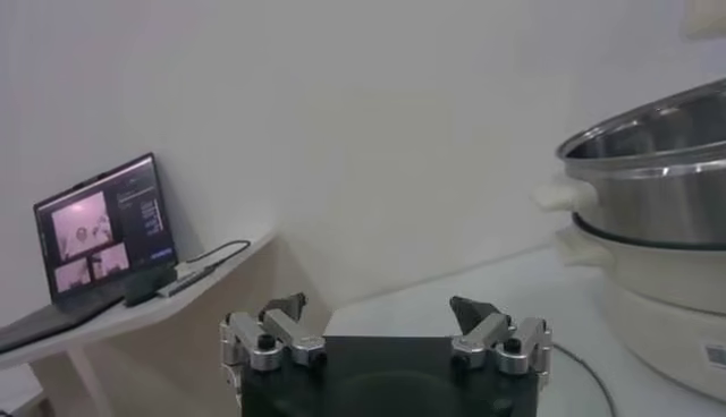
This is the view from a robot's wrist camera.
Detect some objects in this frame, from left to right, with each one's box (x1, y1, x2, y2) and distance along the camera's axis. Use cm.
1. black laptop: [0, 154, 177, 352], 81.9 cm
2. white electric steamer pot: [533, 80, 726, 401], 27.9 cm

